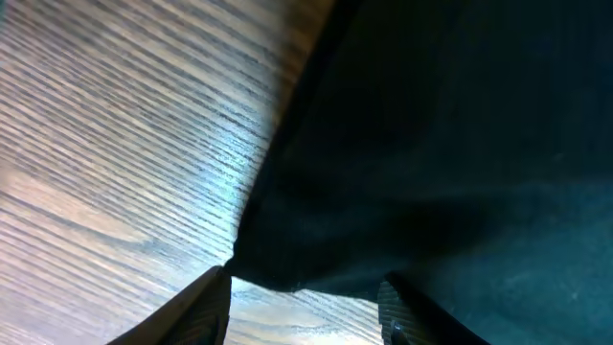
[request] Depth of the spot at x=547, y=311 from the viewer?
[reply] 9.1 centimeters.
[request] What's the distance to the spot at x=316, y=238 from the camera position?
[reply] 9.3 centimeters.
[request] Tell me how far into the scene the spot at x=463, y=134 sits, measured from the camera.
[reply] 6.9 centimeters.
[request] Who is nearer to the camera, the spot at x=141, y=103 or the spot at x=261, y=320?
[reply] The spot at x=141, y=103.
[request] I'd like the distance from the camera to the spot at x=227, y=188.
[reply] 8.9 centimeters.
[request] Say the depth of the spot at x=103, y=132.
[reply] 8.7 centimeters.
